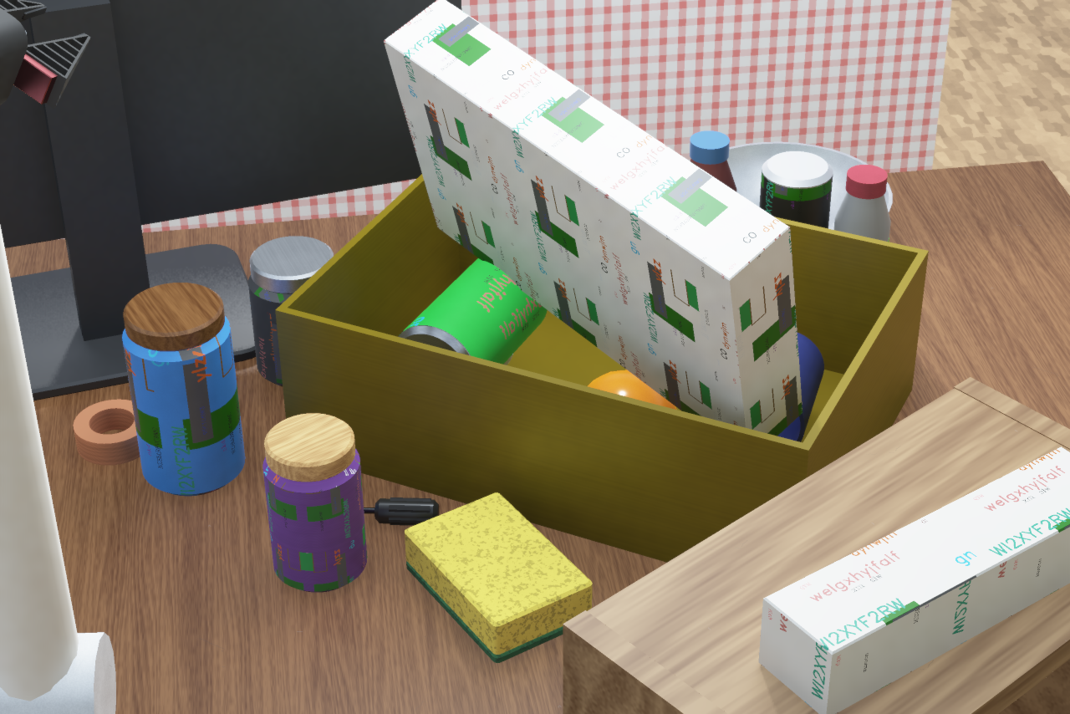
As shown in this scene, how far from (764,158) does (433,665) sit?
654mm

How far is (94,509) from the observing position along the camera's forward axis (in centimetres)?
135.1

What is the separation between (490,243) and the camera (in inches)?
54.39

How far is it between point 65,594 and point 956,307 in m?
0.808

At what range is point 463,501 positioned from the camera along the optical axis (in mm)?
1352

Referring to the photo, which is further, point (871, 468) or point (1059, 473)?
point (871, 468)

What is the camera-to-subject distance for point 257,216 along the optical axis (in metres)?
2.009

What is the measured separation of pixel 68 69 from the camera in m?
1.106

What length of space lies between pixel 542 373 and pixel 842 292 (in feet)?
0.754

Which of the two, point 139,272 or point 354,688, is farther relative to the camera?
point 139,272

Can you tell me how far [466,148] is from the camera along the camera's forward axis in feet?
4.266

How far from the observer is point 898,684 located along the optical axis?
0.834 m

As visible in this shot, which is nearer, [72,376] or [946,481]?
[946,481]

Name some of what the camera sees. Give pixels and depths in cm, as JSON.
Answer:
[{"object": "jar", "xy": [183, 389], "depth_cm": 130.6}, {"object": "sponge", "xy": [496, 576], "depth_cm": 123.8}]

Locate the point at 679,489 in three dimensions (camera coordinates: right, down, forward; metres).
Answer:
(0.092, 0.085, 1.261)

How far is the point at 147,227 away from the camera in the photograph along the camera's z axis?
1.998 meters

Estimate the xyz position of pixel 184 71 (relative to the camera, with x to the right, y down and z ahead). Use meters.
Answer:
(-0.257, -0.209, 1.444)

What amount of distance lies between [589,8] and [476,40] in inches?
26.75
